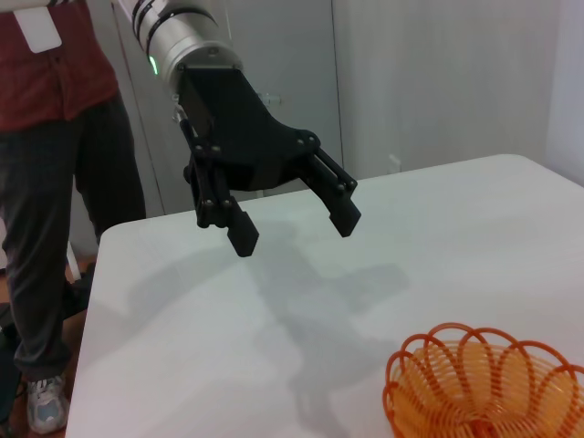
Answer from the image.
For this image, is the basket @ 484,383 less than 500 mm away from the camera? Yes.
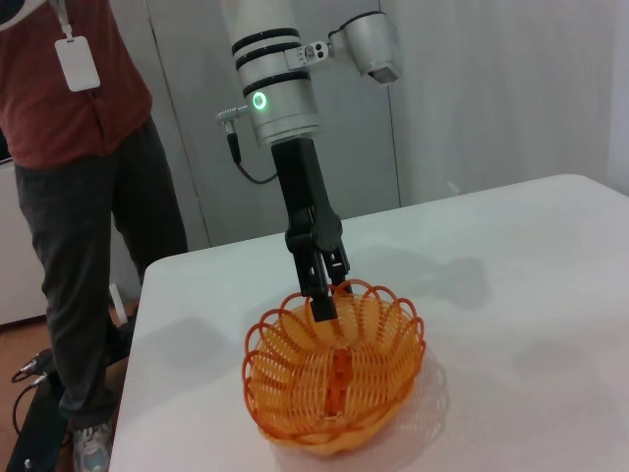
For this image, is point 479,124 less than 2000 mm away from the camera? Yes.
